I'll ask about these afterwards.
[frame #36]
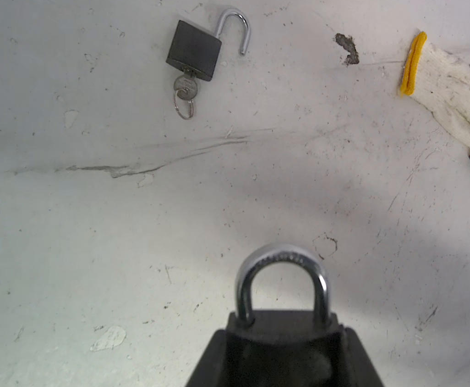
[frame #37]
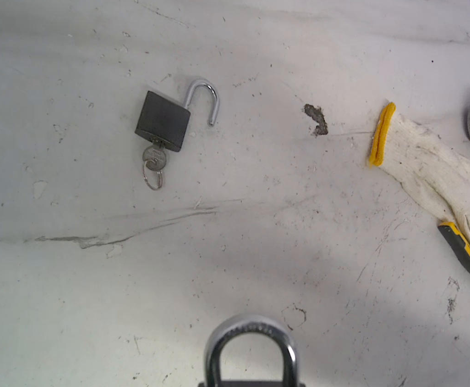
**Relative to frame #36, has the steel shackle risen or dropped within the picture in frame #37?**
dropped

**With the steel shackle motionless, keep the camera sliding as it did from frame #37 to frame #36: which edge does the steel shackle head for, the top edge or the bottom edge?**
the top edge

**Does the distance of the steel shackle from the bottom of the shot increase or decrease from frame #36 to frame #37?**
decrease

